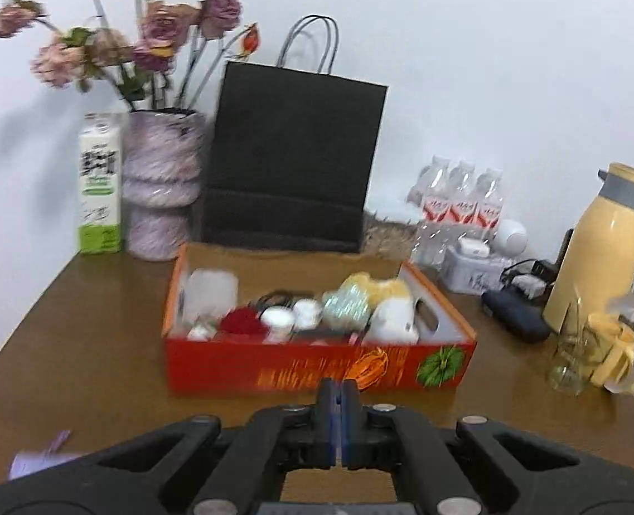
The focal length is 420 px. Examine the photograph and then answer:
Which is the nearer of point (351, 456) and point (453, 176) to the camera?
point (351, 456)

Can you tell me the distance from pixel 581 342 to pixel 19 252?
40.57 inches

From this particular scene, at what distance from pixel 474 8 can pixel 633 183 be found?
1.434ft

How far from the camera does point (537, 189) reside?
82.3cm

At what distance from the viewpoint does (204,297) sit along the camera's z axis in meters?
0.499

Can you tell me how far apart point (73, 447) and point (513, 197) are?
2.888ft

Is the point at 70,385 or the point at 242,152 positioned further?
the point at 242,152

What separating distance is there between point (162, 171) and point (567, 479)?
62.4 centimetres

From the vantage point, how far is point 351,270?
616 mm

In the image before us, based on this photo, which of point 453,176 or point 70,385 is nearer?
point 70,385

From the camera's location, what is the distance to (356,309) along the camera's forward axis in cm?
51.1

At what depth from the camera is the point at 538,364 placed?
0.532 meters

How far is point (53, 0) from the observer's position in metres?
0.541

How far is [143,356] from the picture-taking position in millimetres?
424

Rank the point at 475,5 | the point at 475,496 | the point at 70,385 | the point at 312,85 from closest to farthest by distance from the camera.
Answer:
the point at 475,496, the point at 70,385, the point at 312,85, the point at 475,5

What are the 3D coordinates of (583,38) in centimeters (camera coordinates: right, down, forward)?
(58.1, -50.6, 69.3)

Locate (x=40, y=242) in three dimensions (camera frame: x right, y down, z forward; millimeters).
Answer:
(-565, -40, 716)

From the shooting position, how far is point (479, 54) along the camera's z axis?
69.5 centimetres

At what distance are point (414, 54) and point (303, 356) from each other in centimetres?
58.7

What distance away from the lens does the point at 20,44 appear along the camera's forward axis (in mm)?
563

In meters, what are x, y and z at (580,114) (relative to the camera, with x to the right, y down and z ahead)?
(0.589, -0.337, 0.766)

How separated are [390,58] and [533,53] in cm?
31.8

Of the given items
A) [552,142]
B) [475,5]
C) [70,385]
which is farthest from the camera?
[552,142]
